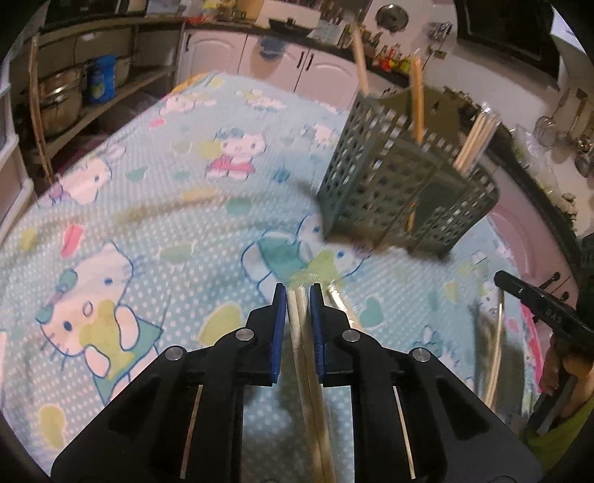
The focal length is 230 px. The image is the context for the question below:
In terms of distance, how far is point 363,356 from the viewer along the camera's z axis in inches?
2.60

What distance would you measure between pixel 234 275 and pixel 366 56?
202.9 cm

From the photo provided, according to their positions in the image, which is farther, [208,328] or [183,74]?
[183,74]

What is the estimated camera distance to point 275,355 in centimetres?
7.3

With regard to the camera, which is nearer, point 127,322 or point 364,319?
point 127,322

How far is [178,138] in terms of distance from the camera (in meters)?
0.241

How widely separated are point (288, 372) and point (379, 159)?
0.158 metres

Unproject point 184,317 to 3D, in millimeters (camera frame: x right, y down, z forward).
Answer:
(-70, 50, 124)

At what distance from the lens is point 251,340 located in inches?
2.96

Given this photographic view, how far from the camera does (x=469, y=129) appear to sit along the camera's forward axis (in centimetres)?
53.7

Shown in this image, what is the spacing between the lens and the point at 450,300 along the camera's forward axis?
209 millimetres

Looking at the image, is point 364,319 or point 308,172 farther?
point 308,172

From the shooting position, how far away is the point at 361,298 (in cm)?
17.7

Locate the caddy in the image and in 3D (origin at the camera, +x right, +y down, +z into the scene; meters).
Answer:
(404, 185), at (0.090, -0.042, 0.171)

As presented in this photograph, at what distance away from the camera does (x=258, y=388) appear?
113mm

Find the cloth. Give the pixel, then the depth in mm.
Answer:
(149,207), 165 mm

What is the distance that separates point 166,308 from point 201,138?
218 mm

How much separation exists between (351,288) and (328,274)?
0.073 ft

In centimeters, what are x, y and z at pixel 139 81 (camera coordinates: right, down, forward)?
(-77.9, -77.2, 73.6)
